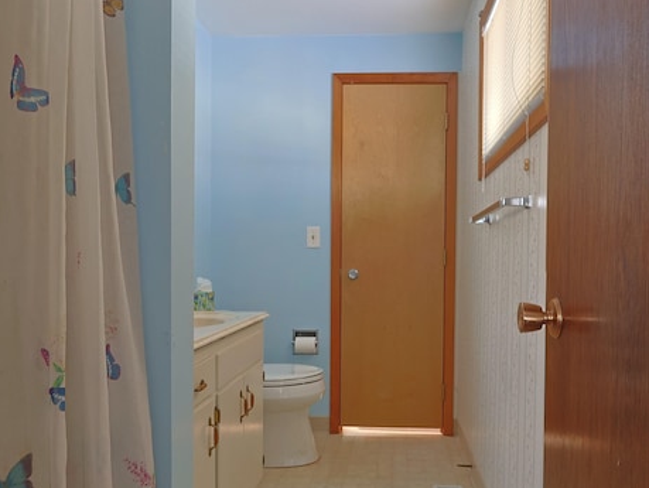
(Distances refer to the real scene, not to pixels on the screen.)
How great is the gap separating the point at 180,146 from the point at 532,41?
994 millimetres

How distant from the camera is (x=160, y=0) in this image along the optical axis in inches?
48.1

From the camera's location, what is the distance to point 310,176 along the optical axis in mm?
3401

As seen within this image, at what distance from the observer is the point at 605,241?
63 cm

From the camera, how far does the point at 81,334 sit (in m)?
1.02

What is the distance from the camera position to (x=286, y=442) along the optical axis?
9.10ft

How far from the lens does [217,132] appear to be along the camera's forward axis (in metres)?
3.47

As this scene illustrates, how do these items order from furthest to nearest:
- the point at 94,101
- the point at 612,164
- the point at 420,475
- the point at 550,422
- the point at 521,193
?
the point at 420,475, the point at 521,193, the point at 94,101, the point at 550,422, the point at 612,164

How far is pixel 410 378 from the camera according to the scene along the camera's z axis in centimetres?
328

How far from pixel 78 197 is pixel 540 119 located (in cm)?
107

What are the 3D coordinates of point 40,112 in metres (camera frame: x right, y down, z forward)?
(-0.46, -0.21, 0.97)

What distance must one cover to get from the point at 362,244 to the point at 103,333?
93.5 inches

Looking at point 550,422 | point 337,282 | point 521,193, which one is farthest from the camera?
point 337,282

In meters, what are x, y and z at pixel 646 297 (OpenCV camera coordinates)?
(0.31, 0.05, 0.52)

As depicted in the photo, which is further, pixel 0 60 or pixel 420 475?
pixel 420 475

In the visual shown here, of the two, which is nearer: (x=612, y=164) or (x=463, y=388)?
(x=612, y=164)

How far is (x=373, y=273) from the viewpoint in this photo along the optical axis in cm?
332

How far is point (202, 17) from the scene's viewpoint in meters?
3.21

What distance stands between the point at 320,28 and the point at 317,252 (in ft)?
4.21

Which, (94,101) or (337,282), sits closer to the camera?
(94,101)

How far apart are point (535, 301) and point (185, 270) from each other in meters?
0.88

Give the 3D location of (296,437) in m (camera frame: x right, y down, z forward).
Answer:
(-0.14, 0.96, 2.79)

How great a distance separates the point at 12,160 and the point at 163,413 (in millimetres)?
592
